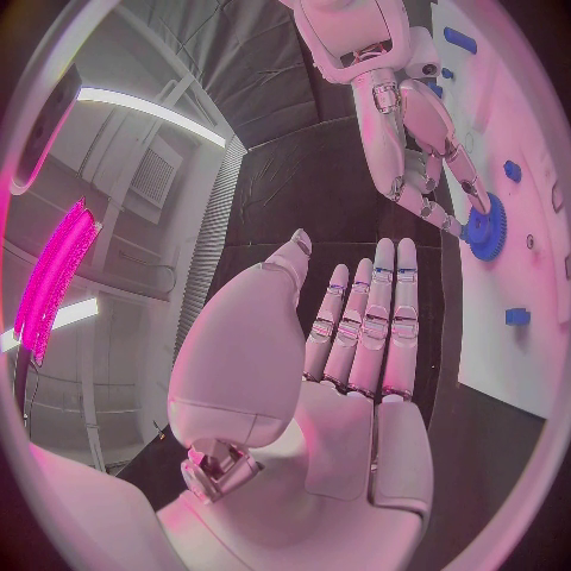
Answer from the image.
**distance camera point (331, 208)
Answer in meters.**
Roughly 0.81 metres from the viewpoint.

**How far does point (287, 181) lie from the point of view of this shot, in meters?**
Around 0.99 metres.

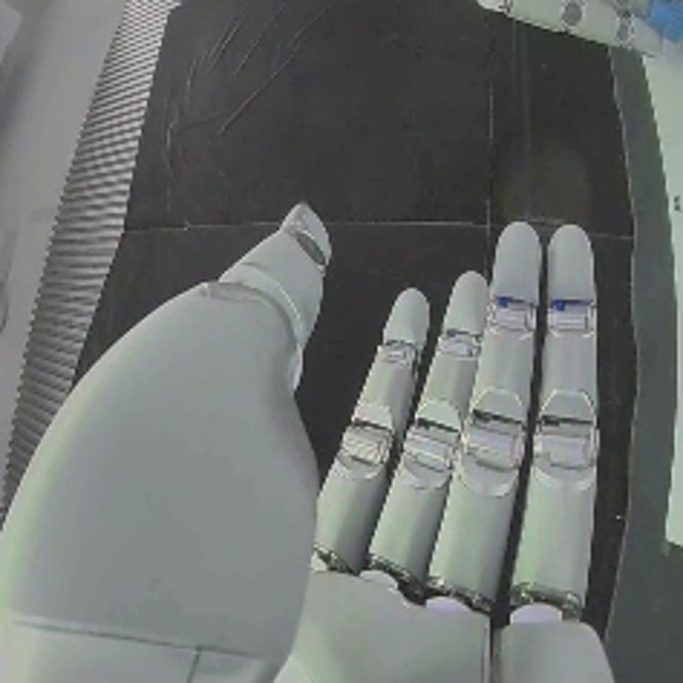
**distance camera point (479, 240)
Answer in meters.**
Roughly 0.74 metres from the viewpoint.

**How far does point (557, 128) lie from the point of view of this shot, in meters?**
Around 0.72 metres.

